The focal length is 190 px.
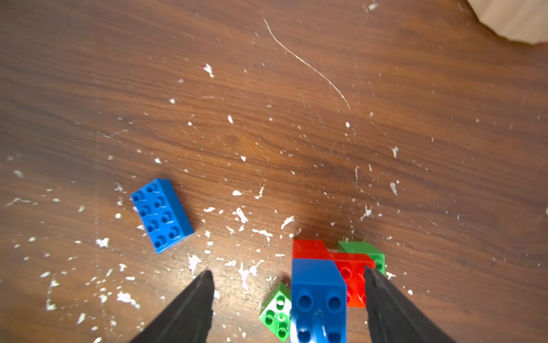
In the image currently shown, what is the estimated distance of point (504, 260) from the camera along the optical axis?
192 mm

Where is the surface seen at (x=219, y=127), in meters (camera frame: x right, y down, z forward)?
(-0.072, -0.049, 0.217)

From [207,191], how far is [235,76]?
0.13 meters

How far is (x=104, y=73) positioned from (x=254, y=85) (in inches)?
7.16

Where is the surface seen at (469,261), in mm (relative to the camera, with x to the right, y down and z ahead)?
(188, 83, 194)

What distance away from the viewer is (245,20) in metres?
0.23

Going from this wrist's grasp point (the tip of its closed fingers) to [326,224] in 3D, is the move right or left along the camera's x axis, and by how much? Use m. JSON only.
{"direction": "right", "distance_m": 0.045}

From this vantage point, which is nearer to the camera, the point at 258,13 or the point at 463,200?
the point at 463,200

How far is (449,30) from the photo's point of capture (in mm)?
214

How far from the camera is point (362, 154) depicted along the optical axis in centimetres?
20.8

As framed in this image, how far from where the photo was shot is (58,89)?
22.9 cm

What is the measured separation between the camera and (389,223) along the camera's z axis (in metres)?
0.20

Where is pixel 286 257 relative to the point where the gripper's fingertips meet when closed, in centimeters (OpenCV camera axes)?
(0.3, 3.2, 10.7)

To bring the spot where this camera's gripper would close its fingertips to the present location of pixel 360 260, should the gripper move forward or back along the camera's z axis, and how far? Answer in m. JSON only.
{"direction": "forward", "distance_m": 0.050}

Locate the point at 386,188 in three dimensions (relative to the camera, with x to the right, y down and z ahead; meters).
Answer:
(0.109, 0.015, 0.204)

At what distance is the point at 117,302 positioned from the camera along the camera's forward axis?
0.21 m

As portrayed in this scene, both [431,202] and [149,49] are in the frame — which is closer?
[431,202]

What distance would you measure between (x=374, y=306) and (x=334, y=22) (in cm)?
25.7

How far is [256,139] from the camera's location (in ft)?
0.70

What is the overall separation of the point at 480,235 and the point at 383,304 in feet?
0.66

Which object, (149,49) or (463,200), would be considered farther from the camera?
(149,49)

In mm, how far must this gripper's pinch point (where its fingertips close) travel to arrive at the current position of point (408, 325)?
52

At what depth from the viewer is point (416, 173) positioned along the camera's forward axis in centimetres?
20.3

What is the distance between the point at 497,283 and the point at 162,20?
45.4 cm

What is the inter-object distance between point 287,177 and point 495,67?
251mm
